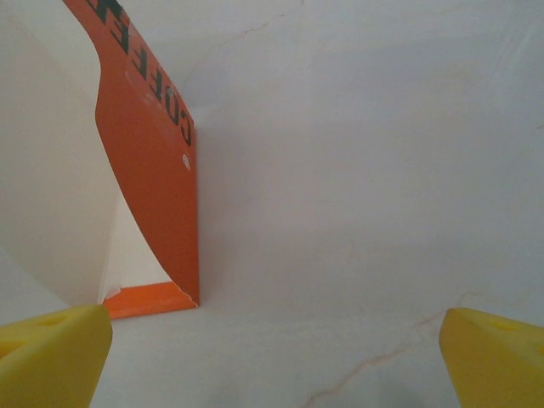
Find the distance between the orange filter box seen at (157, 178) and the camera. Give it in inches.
5.9 in

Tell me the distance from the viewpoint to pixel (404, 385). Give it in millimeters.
139 mm

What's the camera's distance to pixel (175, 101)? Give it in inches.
8.1 in

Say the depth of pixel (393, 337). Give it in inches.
5.9 in

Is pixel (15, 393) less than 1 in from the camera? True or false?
false

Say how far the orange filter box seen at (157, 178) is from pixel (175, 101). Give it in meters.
0.076 m

